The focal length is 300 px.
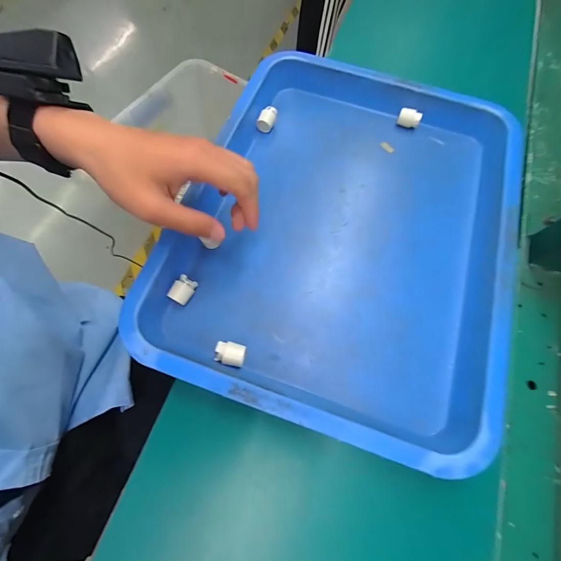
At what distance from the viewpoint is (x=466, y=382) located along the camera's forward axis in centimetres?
28.4

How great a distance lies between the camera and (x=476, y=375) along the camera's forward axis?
28.5cm

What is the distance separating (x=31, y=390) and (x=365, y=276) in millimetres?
322

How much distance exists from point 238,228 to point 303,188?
131 millimetres

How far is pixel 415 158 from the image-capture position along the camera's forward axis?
0.393 meters

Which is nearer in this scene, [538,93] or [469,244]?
[469,244]

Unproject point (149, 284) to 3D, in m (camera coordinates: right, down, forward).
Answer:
(-0.126, 0.004, 0.291)

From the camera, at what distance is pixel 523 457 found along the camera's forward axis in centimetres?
27.2

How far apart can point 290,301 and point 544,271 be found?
0.933ft

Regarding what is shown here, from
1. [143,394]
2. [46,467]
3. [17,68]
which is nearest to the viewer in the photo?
[17,68]

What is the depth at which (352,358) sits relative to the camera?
299mm

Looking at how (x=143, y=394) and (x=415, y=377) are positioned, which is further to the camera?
(x=143, y=394)

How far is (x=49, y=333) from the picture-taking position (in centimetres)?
28.8

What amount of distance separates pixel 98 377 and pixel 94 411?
37 mm

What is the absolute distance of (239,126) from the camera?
1.221 ft

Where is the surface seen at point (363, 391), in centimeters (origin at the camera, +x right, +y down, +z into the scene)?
(7.8, 10.5, 28.6)

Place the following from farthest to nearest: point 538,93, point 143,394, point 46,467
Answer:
point 538,93 > point 143,394 > point 46,467

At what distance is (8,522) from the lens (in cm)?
26.8

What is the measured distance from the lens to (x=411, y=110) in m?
0.398

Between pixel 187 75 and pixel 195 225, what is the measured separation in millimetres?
977

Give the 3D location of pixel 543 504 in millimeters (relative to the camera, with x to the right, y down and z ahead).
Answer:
(227, 192, 261)

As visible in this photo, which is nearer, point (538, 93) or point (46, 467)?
point (46, 467)

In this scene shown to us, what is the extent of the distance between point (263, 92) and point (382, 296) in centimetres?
30.3
